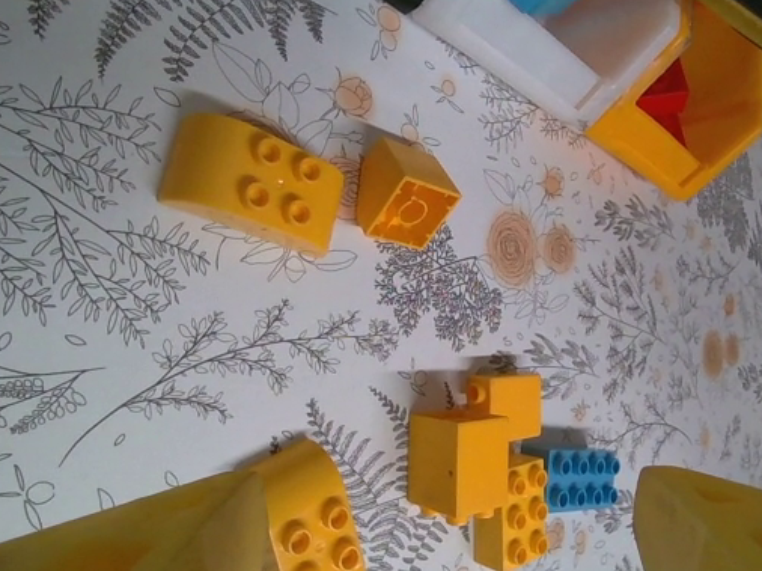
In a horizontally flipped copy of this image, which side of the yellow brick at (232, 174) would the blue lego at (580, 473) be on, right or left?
left
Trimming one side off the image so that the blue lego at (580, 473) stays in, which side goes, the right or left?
left
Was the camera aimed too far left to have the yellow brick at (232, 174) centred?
no
